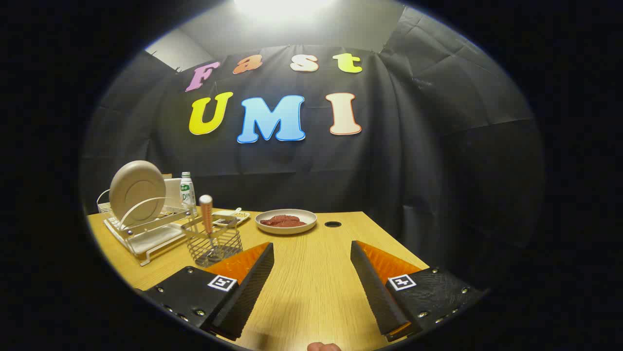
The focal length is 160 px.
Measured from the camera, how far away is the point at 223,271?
0.261 feet

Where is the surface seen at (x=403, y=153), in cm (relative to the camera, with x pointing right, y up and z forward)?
(43.2, 16.2, 69.7)

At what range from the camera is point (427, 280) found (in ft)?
0.186

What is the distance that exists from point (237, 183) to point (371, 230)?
2.087 ft

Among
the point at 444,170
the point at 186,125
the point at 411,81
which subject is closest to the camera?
the point at 444,170

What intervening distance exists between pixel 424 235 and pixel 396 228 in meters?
0.175

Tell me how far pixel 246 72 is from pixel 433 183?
49.35 inches

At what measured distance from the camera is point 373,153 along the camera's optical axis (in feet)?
2.471

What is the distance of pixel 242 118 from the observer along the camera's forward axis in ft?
2.338

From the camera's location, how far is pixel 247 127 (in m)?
0.716

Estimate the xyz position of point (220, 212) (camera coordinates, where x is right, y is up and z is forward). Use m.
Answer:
(-0.366, -0.135, 0.521)

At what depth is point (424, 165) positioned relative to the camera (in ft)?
1.961

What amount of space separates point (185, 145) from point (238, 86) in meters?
0.507

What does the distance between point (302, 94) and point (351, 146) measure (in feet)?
1.360

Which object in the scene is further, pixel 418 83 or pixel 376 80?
pixel 376 80

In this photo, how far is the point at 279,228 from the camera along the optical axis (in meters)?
0.389

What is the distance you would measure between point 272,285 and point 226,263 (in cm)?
13.6

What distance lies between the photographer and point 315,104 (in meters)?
0.739

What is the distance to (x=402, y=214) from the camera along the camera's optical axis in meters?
0.689

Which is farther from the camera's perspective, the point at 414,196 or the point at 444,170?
the point at 414,196

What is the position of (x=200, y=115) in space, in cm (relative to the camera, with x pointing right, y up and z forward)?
(-68.9, 45.2, 68.7)

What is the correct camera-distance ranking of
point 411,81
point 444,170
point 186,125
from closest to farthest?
point 444,170 < point 411,81 < point 186,125
